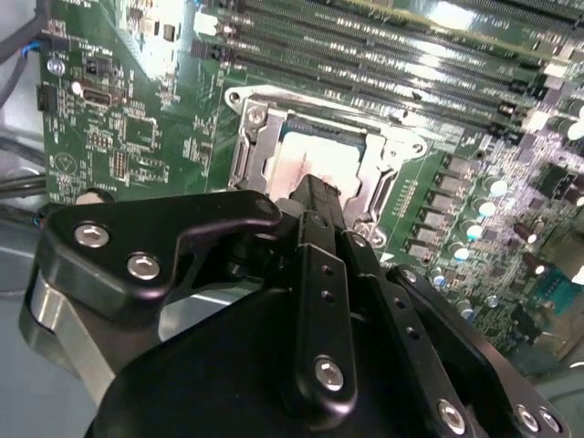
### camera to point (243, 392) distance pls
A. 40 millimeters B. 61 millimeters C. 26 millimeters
B.

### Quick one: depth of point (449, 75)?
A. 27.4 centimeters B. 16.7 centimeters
B.

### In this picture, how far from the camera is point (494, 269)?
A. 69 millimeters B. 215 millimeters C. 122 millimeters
B.

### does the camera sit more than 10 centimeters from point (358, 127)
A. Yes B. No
A.

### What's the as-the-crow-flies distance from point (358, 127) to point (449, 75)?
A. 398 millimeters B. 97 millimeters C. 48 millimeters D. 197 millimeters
C.

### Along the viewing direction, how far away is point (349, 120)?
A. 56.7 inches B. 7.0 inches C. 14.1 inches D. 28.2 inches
B.

